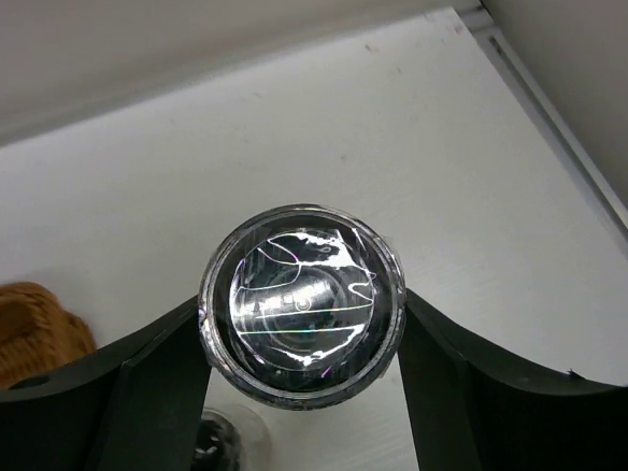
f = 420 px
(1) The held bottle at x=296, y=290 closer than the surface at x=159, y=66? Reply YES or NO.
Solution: YES
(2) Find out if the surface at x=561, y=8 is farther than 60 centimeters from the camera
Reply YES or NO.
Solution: NO
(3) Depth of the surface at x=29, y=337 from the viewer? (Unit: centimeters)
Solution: 33.7 centimeters
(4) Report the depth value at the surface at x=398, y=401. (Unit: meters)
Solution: 0.320 meters
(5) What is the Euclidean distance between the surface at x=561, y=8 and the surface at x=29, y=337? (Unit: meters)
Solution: 0.563 meters
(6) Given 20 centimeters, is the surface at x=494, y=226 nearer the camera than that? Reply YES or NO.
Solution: NO
